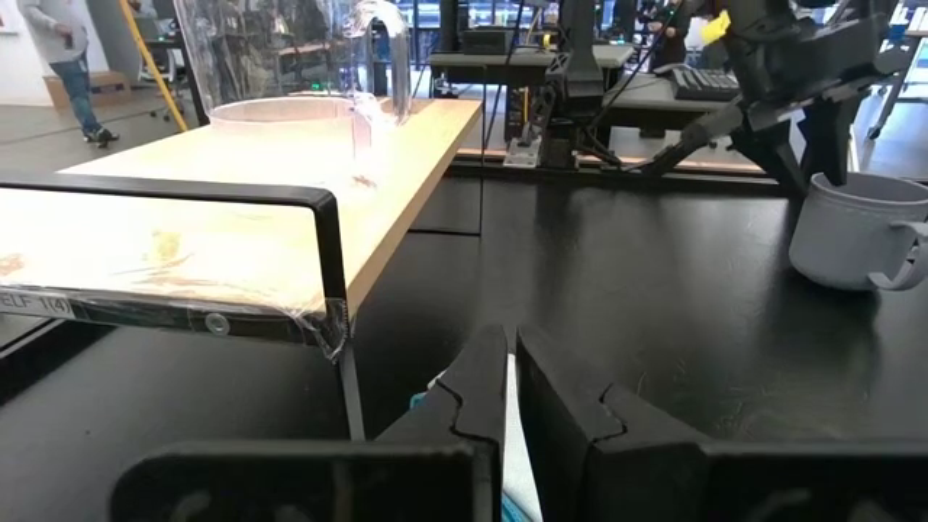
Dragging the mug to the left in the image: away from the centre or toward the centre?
toward the centre

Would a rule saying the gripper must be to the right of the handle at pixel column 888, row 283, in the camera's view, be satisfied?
no

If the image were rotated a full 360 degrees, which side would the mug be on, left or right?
right

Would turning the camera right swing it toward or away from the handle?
toward

